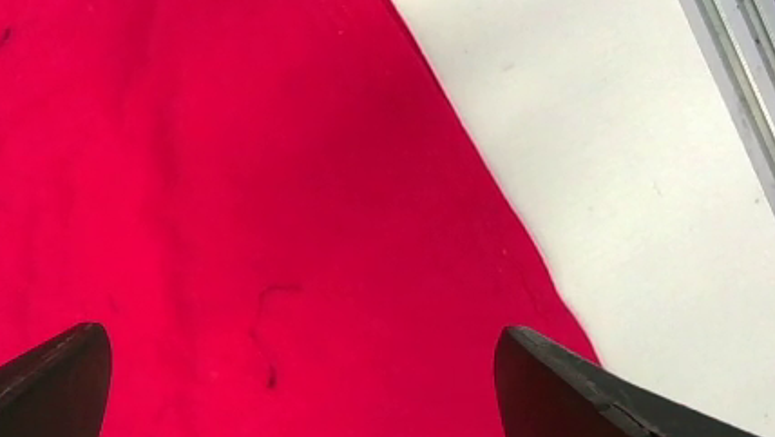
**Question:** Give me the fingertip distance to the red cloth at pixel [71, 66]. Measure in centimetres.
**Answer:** 21.0

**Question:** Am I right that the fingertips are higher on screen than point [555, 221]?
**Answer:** no

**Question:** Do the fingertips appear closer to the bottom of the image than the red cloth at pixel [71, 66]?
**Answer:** yes

